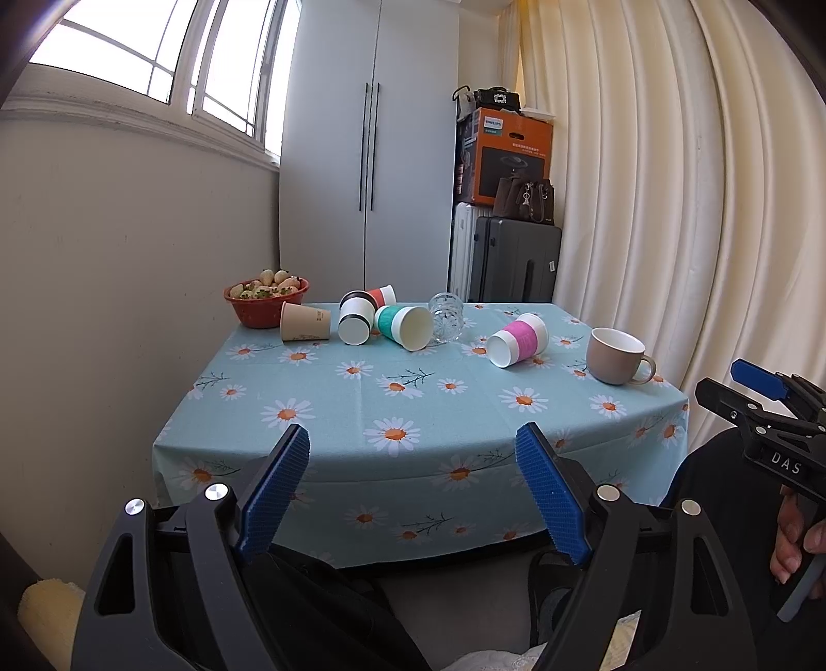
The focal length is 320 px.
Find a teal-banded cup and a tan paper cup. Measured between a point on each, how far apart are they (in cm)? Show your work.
Teal-banded cup: at (408, 327), depth ≈ 50.9 cm
Tan paper cup: at (302, 322), depth ≈ 51.2 cm
Offset in the image plane ≈ 17.8 cm
Depth offset = 51.2 − 50.9 = 0.3 cm
Distance = √(offset in the image plane² + depth offset²) = √(17.8² + 0.3²) = 17.8 cm
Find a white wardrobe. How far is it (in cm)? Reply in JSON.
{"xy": [365, 192], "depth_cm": 161.0}
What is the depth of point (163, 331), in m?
0.627
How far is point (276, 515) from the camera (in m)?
0.079
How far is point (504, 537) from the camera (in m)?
0.426
